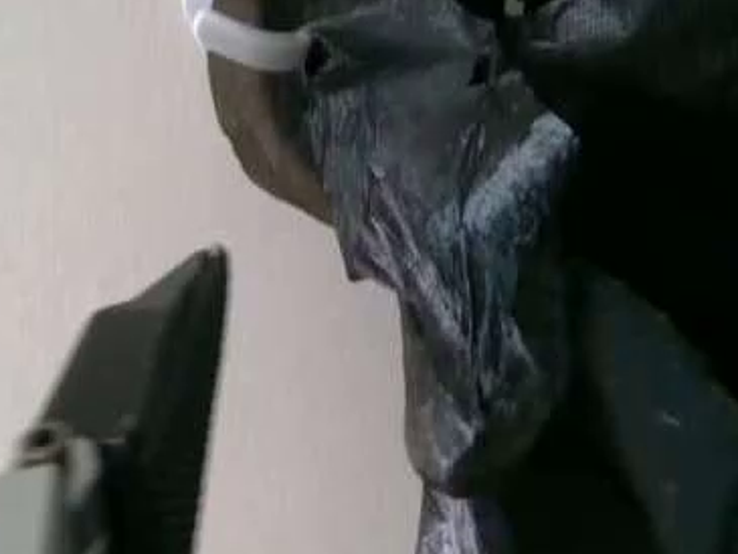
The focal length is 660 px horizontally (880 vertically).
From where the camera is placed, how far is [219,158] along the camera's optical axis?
8.36 inches

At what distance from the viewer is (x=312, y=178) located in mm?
146

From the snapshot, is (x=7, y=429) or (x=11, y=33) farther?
(x=7, y=429)

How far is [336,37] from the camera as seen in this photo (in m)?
0.138

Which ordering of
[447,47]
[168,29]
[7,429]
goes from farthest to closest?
[7,429], [168,29], [447,47]

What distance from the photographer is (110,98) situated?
0.711 ft

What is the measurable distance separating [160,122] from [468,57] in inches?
5.09

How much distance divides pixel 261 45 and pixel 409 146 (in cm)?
4.5

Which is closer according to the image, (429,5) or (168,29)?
(429,5)

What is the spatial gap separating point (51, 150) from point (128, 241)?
0.038m

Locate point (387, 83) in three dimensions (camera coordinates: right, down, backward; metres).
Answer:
(0.003, -0.027, -0.126)

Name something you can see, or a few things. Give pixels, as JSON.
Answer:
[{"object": "wrinkled black film", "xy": [455, 263]}]

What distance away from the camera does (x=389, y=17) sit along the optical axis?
5.10 inches

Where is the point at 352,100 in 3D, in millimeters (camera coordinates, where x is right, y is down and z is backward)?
(-4, -26, -132)

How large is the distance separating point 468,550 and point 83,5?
168mm

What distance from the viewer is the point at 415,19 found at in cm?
12.6

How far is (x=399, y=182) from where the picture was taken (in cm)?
11.8

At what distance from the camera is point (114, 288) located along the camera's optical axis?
258 mm
